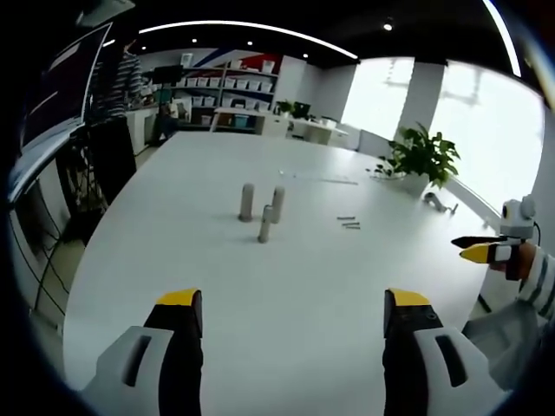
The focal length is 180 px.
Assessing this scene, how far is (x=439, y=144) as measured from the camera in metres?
0.65

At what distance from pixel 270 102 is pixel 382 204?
5.13 m

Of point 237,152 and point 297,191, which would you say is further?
point 237,152

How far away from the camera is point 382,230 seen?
412 millimetres

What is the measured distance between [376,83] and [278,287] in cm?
422.8

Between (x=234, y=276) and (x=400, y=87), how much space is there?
12.450 feet

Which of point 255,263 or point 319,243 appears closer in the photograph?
point 255,263

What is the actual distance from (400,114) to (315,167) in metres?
2.87

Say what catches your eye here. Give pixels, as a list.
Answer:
- striped sleeve (531, 281)

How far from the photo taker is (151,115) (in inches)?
92.45

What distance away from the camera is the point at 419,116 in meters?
2.03

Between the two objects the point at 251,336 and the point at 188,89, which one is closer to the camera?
the point at 251,336

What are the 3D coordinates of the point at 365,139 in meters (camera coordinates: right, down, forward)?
(0.731, -0.702, 1.583)

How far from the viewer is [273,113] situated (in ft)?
10.76

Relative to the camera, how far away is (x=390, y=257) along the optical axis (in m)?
0.33

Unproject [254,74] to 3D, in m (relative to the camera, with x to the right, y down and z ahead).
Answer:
(-0.991, -3.840, 3.978)

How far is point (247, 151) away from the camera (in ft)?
2.27

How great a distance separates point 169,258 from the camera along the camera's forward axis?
0.21 m
